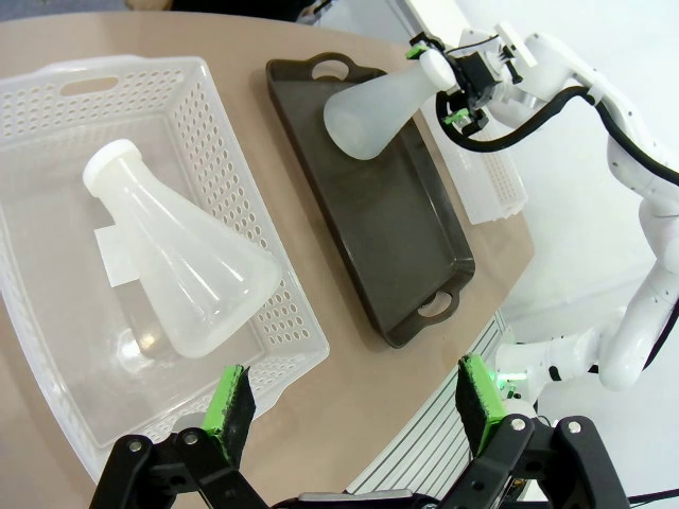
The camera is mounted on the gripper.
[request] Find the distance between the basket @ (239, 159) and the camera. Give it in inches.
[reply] 12 inches
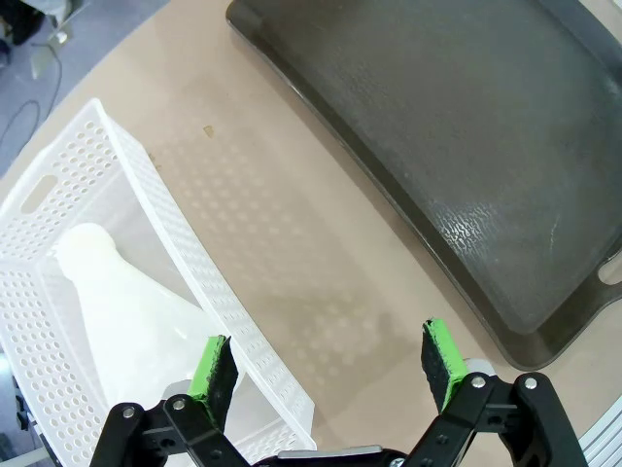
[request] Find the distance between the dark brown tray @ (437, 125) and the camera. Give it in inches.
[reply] 10 inches
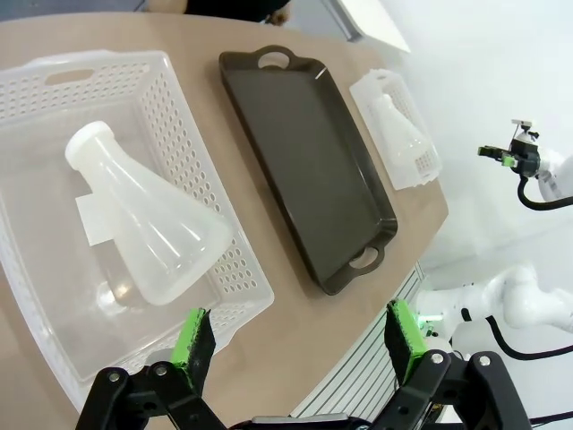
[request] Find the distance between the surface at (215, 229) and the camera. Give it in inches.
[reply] 11 inches
